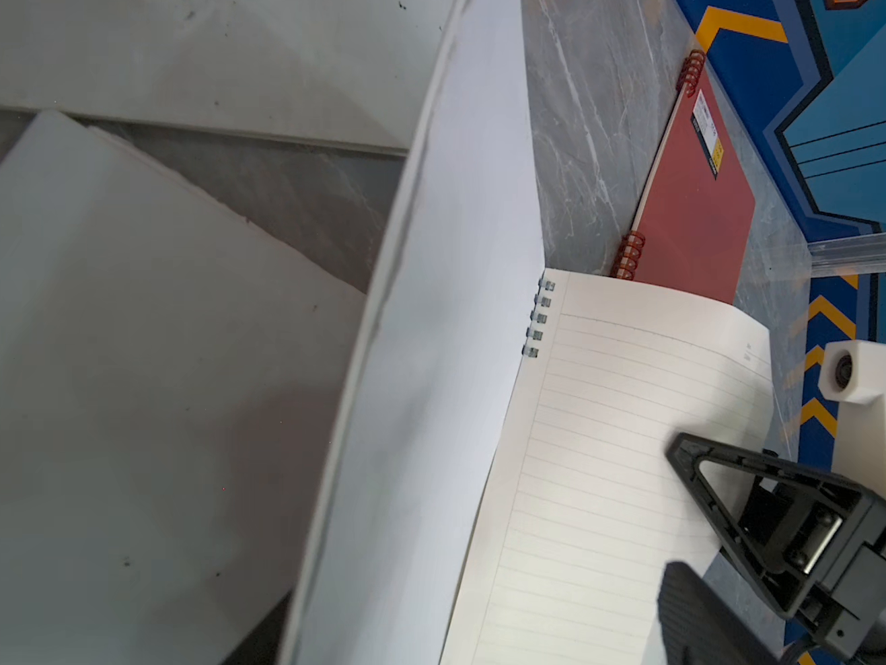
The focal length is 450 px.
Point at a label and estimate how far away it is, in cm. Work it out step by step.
Location: (703, 121)
Endpoints: (695, 101), (719, 167)
Apparent size = √((719 − 695)² + (167 − 101)²) = 70 px
True size ≈ 6.6 cm
Depth = focal length × true size ÷ apparent size = 450 × 6.6 ÷ 70 = 42.4 cm
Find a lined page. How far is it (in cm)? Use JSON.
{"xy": [645, 365], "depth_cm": 24.8}
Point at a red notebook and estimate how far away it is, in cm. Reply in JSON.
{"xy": [685, 241], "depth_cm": 39.4}
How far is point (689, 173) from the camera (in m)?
0.401
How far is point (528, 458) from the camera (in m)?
0.241
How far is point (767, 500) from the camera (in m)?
0.235
